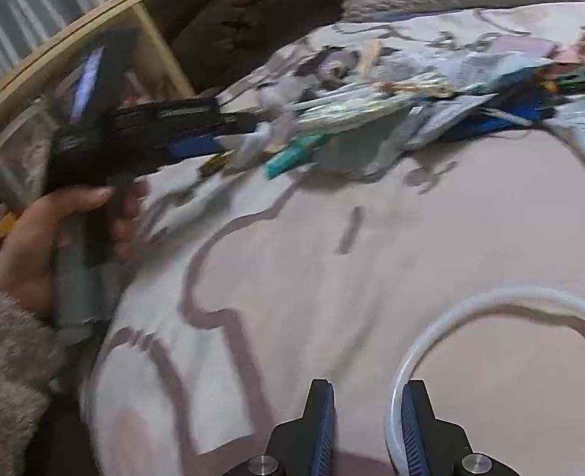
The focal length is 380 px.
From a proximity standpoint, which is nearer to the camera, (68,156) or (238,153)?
(68,156)

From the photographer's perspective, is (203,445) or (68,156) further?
(68,156)

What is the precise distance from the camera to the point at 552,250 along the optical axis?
0.418ft

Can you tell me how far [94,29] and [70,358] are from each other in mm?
607

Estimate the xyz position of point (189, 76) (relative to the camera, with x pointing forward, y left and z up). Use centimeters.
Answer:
(71.5, 21.8, 32.6)

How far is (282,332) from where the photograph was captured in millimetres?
165

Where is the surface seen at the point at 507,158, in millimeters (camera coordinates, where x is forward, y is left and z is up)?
(188, -117, 48)

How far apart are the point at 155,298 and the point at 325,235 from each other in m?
0.116

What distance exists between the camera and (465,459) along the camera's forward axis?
6.5 centimetres

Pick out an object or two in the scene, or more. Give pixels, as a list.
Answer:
- white ring (521, 389)

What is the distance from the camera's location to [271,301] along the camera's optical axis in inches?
7.28

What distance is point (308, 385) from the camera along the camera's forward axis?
13.5 cm

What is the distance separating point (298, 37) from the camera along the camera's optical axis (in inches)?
29.57

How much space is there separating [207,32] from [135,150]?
0.546m

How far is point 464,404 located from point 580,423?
0.037m

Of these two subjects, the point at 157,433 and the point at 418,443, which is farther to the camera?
the point at 157,433

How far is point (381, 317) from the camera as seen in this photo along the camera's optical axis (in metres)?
0.144

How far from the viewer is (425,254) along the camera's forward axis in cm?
16.0
